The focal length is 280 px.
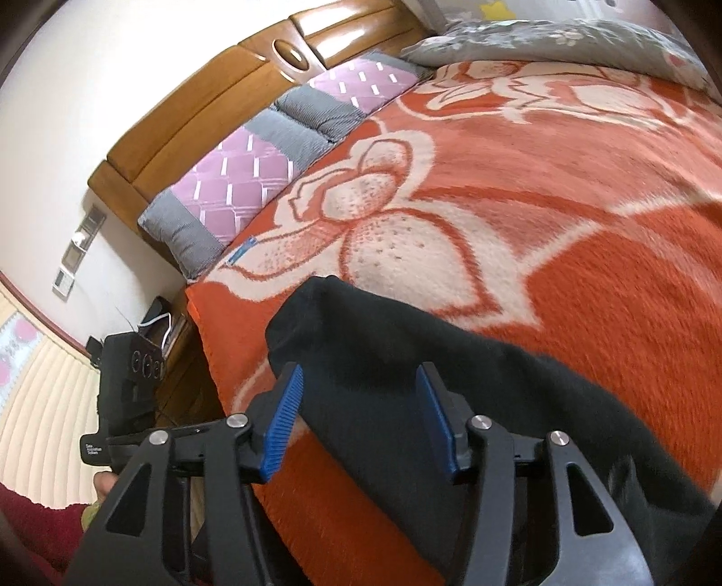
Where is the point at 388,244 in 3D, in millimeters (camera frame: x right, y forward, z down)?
(39, 348, -68)

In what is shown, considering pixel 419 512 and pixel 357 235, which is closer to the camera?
pixel 419 512

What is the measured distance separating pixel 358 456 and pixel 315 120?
94.9cm

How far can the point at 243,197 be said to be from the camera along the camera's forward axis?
2.380 ft

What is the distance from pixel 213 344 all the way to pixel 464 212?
18.23 inches

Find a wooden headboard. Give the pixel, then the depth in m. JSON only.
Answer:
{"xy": [225, 90], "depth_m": 0.713}

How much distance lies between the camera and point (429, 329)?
0.219 metres

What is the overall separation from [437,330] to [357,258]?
0.582 feet

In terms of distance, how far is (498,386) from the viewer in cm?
16.5

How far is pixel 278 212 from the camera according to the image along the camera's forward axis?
0.661 metres

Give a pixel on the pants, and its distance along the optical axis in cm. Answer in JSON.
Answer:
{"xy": [406, 360], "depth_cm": 21.4}

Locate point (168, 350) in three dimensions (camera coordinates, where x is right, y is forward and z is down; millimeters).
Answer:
(-545, 656, 150)

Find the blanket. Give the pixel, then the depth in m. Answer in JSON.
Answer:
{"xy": [586, 225], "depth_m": 0.199}

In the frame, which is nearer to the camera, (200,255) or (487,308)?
(487,308)

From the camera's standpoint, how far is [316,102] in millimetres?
792

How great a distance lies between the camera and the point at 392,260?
1.068ft

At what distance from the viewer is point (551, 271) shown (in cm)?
20.4

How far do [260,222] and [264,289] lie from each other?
31.7 cm

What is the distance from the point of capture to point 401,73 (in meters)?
0.838

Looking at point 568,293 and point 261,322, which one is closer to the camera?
point 568,293

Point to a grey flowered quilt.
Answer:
(563, 40)
